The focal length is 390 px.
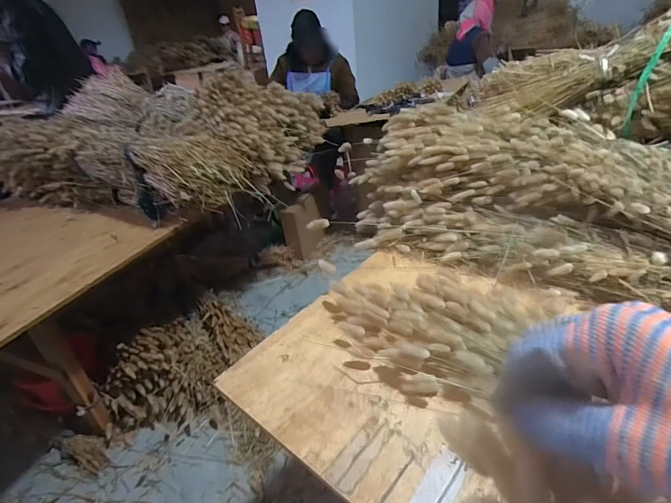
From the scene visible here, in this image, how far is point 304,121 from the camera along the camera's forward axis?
1.56 m

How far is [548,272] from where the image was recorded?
681mm

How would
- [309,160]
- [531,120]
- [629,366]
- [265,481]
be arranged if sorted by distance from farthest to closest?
[309,160], [265,481], [531,120], [629,366]

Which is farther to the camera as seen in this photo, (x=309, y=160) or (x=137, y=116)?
(x=309, y=160)

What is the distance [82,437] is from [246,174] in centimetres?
92.4

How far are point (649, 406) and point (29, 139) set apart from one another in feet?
5.47

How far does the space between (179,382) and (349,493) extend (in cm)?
91.3

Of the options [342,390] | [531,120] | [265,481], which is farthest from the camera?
[265,481]

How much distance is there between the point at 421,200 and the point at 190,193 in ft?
2.09

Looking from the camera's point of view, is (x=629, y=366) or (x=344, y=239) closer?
(x=629, y=366)

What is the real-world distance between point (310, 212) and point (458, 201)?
3.868 ft

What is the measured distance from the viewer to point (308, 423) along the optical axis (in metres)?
0.52

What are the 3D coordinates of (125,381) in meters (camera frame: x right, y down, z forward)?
(-0.645, 0.399, 1.199)

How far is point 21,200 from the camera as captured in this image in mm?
1411

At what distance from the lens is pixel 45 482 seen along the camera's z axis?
1078 mm

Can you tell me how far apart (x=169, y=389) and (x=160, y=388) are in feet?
0.09

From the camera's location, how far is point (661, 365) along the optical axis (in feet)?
0.47

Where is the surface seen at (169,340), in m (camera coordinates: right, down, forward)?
(-0.561, 0.300, 1.322)

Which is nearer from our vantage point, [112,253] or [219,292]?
[112,253]

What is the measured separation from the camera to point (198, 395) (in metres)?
1.19

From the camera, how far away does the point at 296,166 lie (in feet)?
4.89

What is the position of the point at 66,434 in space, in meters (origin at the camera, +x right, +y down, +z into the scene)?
(-0.778, 0.530, 1.131)

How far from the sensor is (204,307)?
1.48 m
